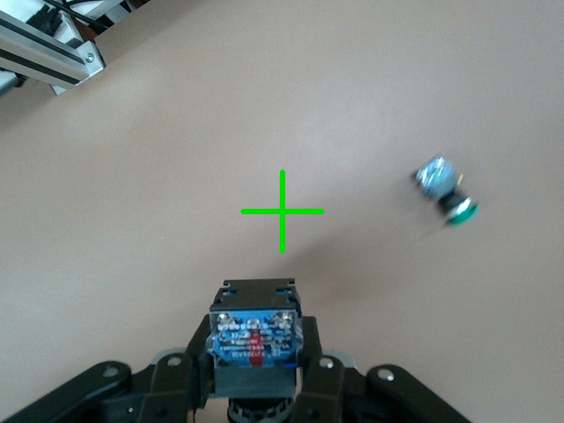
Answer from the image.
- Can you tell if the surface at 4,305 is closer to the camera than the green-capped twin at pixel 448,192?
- No.
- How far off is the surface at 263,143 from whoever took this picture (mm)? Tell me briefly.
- Around 431 mm.
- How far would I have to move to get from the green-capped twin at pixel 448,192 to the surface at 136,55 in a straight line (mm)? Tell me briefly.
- Around 424 mm.
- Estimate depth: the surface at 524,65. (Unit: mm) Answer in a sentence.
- It's roughly 386 mm from the lens.
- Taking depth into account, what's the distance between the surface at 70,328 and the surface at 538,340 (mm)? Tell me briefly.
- Around 628 mm.
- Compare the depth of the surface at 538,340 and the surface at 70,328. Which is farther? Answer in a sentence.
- The more distant is the surface at 70,328.
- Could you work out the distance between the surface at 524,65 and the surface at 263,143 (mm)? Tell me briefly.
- About 316 mm.
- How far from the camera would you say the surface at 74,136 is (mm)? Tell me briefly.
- Around 459 mm.
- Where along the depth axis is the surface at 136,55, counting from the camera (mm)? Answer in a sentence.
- That's 438 mm.
